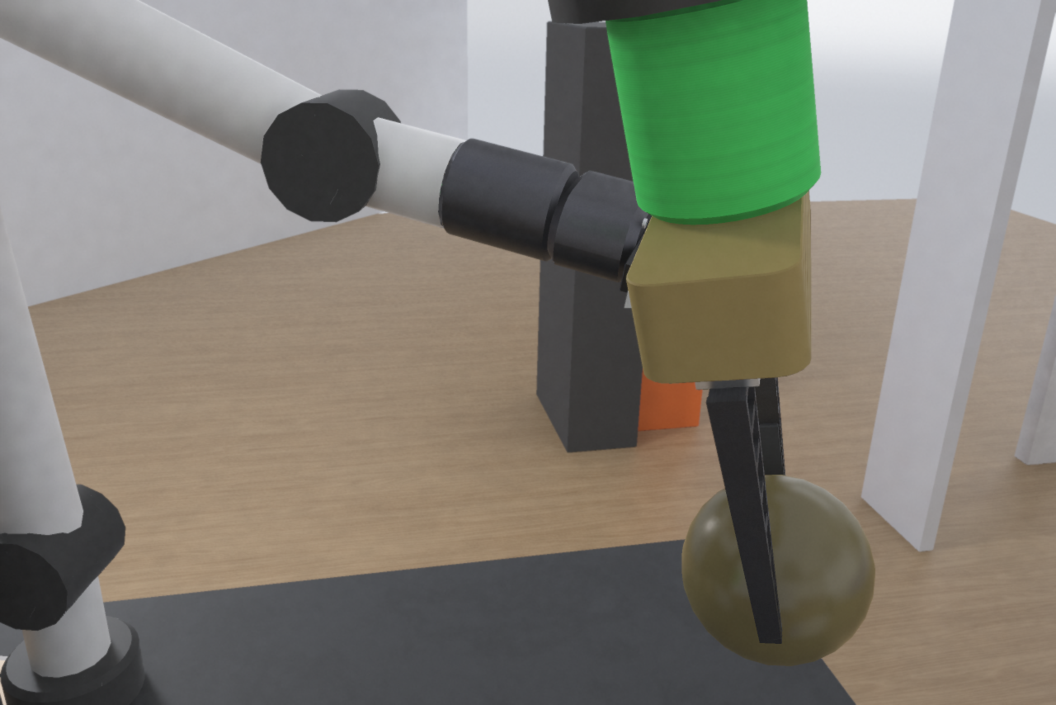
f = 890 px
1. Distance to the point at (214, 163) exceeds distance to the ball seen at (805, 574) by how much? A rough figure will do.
3.7 m
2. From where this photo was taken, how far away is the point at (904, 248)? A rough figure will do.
4.5 m
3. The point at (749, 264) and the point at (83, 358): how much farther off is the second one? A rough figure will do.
2.7 m
